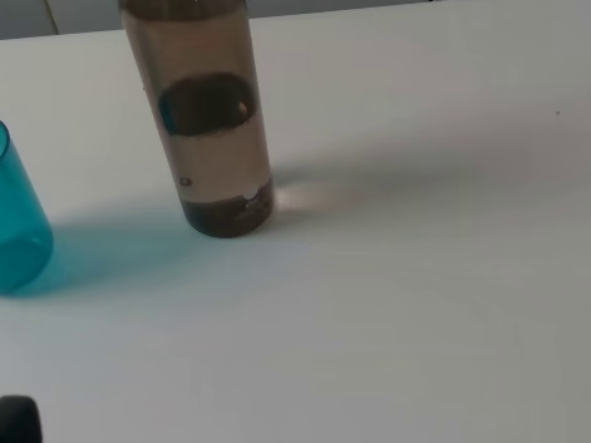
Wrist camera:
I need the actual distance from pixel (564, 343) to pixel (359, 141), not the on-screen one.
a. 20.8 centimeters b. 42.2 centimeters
a
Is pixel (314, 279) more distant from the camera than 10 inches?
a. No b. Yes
b
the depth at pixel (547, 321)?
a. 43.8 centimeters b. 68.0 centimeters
a
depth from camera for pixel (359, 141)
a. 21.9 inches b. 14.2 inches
a
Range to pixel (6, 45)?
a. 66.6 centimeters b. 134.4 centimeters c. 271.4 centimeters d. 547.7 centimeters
a
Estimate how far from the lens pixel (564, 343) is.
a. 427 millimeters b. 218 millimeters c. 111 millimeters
a
